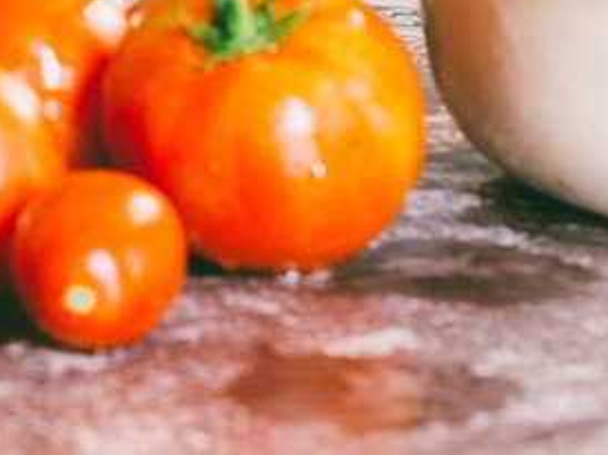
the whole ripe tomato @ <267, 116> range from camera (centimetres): 86.6
